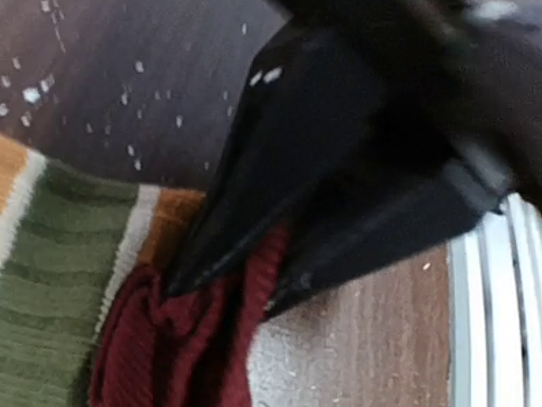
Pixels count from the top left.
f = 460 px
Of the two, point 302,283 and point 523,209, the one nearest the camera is point 302,283.
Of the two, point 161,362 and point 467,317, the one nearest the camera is point 161,362.
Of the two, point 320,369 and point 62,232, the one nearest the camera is point 62,232.
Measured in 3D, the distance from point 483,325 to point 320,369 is 94 millimetres.
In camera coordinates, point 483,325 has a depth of 190 millimetres.
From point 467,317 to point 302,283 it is 116 millimetres.
